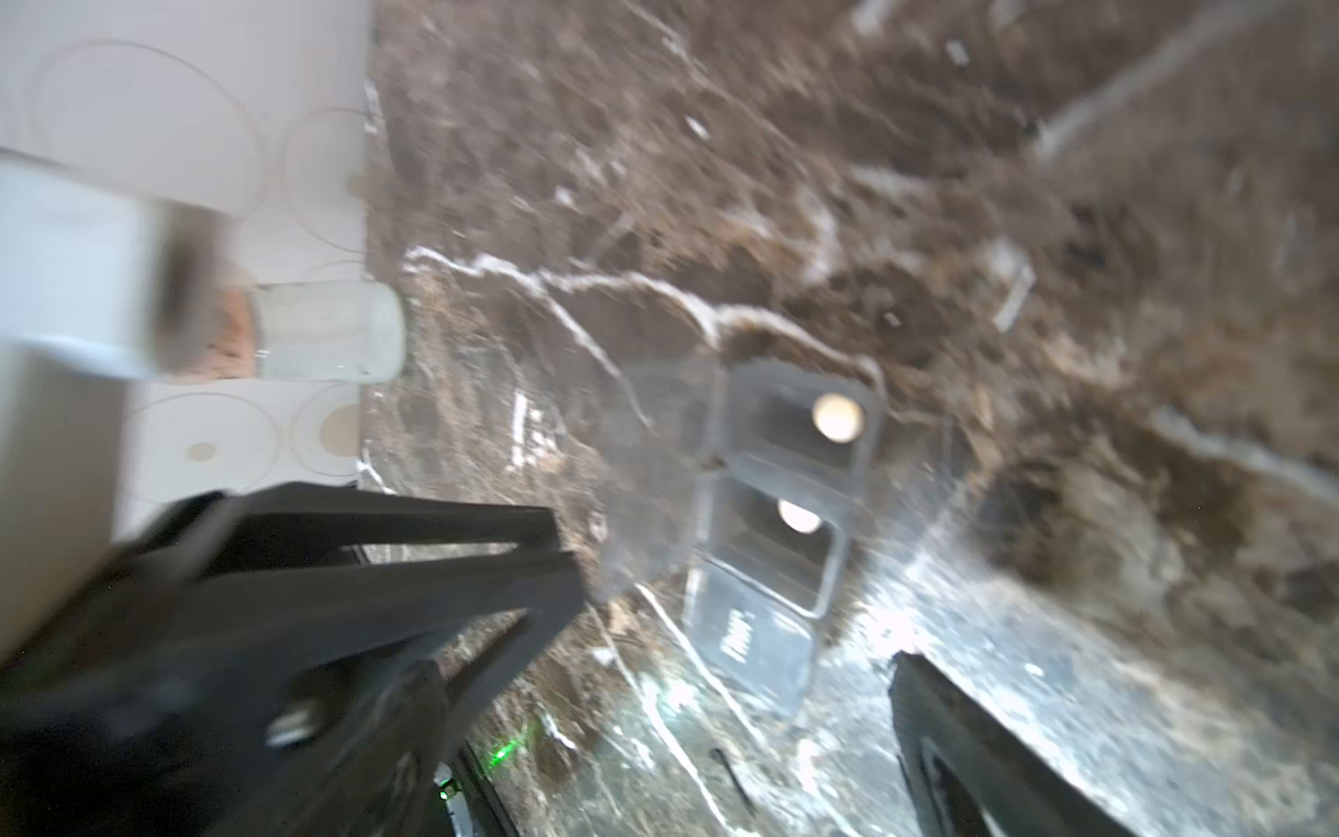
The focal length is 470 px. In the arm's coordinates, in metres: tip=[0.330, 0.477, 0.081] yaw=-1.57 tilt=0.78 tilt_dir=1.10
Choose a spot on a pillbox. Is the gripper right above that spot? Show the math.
Pillbox: pixel (783, 507)
Going straight down, the gripper lands at: (794, 583)
Offset right in the image ≈ -0.007 m
Offset up in the image ≈ 0.018 m
Image right, in the arm's axes = (cos(yaw), sin(yaw)) = (cos(-1.57), sin(-1.57)) = (0.001, -1.000)
Image up, in the arm's axes = (-sin(yaw), cos(yaw)) = (1.000, 0.001)
Move = offset right × image right + offset up × image up = -0.007 × (0.001, -1.000) + 0.018 × (1.000, 0.001) = (0.018, 0.007) m
New position = tip + move = (0.330, 0.477) + (0.018, 0.007) = (0.348, 0.484) m
Distance to move = √(0.018² + 0.007²) = 0.019 m
Lined up (within 0.02 m)? 0.019 < 0.02, so yes
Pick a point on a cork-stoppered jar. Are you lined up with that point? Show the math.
Cork-stoppered jar: pixel (318, 329)
Going straight down, the gripper lands at: (794, 583)
Offset right in the image ≈ -0.292 m
Offset up in the image ≈ 0.070 m
Image right, in the arm's axes = (cos(yaw), sin(yaw)) = (cos(-1.57), sin(-1.57)) = (0.001, -1.000)
Image up, in the arm's axes = (-sin(yaw), cos(yaw)) = (1.000, 0.001)
Move = offset right × image right + offset up × image up = -0.292 × (0.001, -1.000) + 0.070 × (1.000, 0.001) = (0.070, 0.292) m
New position = tip + move = (0.330, 0.477) + (0.070, 0.292) = (0.400, 0.769) m
Distance to move = √(0.070² + 0.292²) = 0.300 m
Lined up (within 0.02 m)? 0.300 ≥ 0.02, so no
